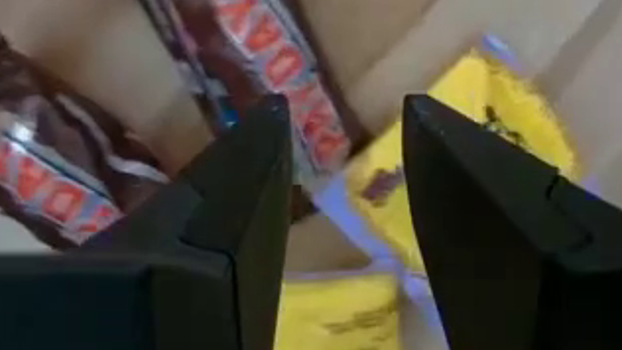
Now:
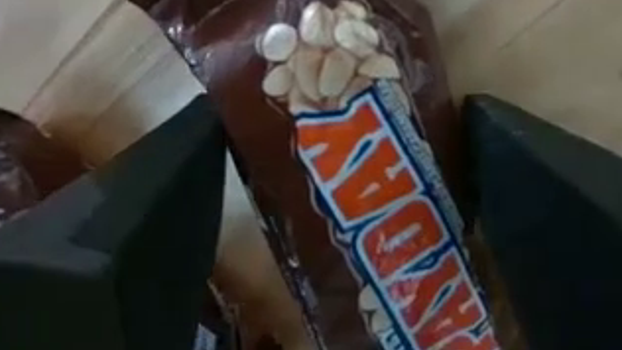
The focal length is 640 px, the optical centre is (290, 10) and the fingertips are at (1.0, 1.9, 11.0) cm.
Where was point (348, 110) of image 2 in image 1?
out of view
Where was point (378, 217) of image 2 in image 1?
[268, 52]
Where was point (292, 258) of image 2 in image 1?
[211, 84]
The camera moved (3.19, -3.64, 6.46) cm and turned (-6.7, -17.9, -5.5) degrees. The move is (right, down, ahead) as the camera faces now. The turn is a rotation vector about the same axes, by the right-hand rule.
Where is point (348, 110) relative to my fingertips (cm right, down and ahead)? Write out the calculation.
Match in image 1: out of view, so can't triangulate
Estimated depth ≈ 8.8 cm
Right of the camera = (x − centre x) × depth / focal length = (348 − 290) × 8.8 / 640 = 0.8 cm
Down from the camera = (y − centre y) × depth / focal length = (110 − 10) × 8.8 / 640 = 1.4 cm
Offset = (right, down, depth) − fingertips = (0.8, 1.4, 8.8) − (1.0, 1.9, 11.0) = (-0.2, -0.5, -2.2) cm
Between the fingers? maybe
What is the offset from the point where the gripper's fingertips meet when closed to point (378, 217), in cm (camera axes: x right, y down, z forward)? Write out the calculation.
Match in image 1: (268, 52)
Lens distortion: small
With the camera's turn undone = (268, 52) rotated by (6.7, 17.9, 5.5) degrees = (472, -16)
Parallax in y = -16 − 217 = -233 px
Pixels from centre = -16 − 10 = -26 px
Depth = (focal length × move down − pixels from centre × move ahead) / parallax = (640 × (-3.64) − (-26) × 6.46) / (-233) = (-2329.6 − (-167.96)) / (-233) = -2161.64 / (-233) = 9.3 cm
Right of the camera = (x − centre x) × depth / focal length = (378 − 290) × 9.3 / 640 = 1.3 cm
Down from the camera = (y − centre y) × depth / focal length = (217 − 10) × 9.3 / 640 = 3.0 cm
Offset = (right, down, depth) − fingertips = (1.3, 3.0, 9.3) − (1.0, 1.9, 11.0) = (0.3, 1.1, -1.7) cm
Between the fingers? yes
